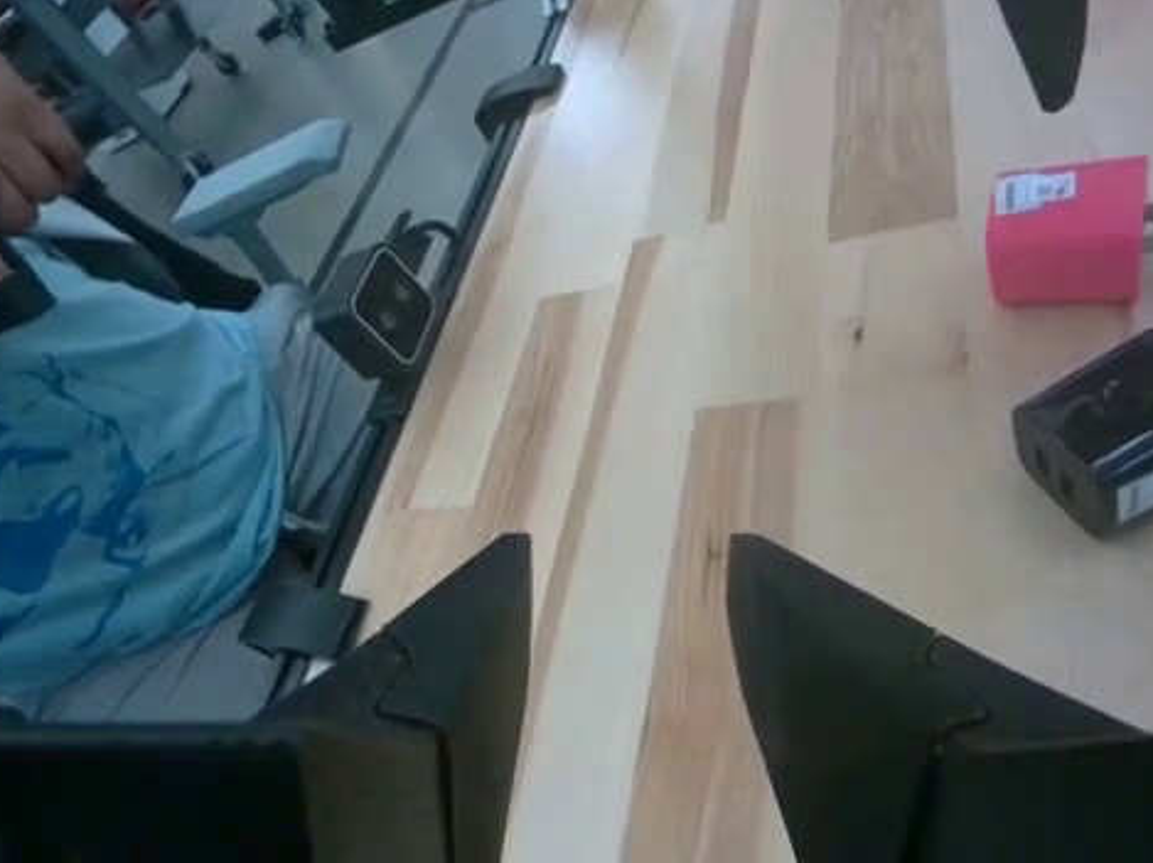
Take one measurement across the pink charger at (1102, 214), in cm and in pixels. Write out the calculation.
Real size ≈ 4.0 cm
Endpoints: (1101, 161), (1106, 301)
Apparent size = sqrt((1106 - 1101)^2 + (301 - 161)^2) = 140 px
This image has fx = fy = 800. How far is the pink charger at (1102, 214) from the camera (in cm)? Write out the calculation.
Depth = focal length * real size / apparent size = 800 * 4.0 / 140 = 22.9 cm
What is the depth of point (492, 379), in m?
0.35
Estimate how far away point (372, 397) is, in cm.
39.4
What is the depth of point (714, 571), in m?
0.25
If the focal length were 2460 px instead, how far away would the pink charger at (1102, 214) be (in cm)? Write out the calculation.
Depth = focal length * real size / apparent size = 2460 * 4.0 / 140 = 70.3 cm
